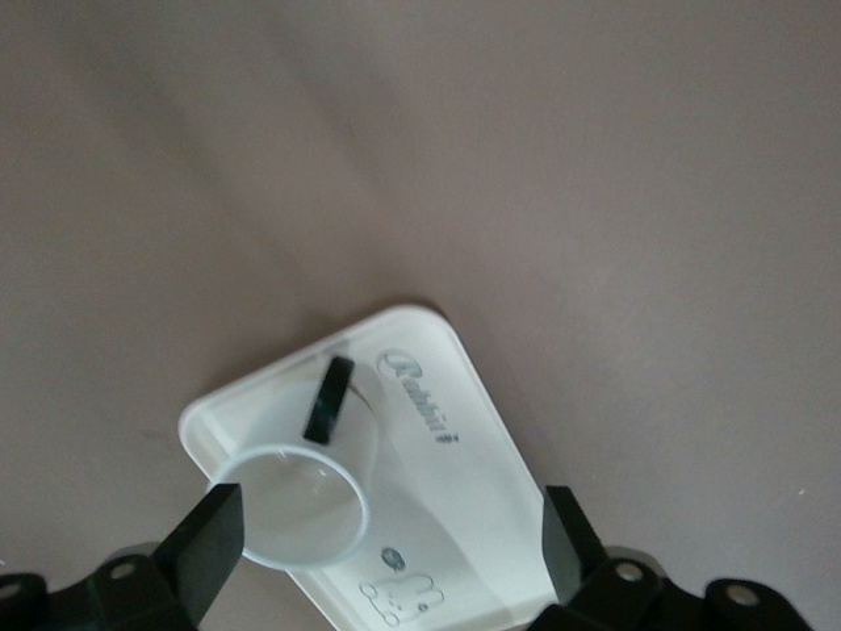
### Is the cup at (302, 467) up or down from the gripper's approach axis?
Down

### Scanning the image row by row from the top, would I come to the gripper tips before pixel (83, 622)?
Yes

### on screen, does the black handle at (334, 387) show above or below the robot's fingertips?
Above

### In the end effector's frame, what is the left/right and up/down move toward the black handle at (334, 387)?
Left: 4.2 cm, then up: 1.3 cm

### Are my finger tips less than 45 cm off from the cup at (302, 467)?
Yes

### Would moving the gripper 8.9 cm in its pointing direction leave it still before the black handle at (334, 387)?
Yes

